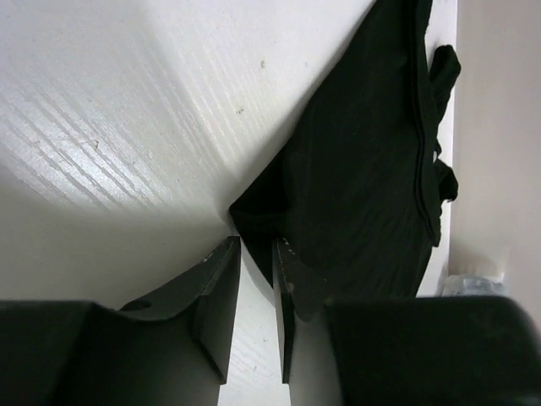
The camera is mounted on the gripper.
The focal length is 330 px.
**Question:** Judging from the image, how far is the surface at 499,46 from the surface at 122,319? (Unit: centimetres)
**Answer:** 53.8 cm

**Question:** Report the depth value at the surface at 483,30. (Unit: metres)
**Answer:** 0.411 m

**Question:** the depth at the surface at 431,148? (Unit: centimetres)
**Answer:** 35.3 cm

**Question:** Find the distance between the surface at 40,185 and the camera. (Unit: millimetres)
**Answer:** 89 mm

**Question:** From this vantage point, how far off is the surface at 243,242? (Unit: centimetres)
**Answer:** 15.8 cm

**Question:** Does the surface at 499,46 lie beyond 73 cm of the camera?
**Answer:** No

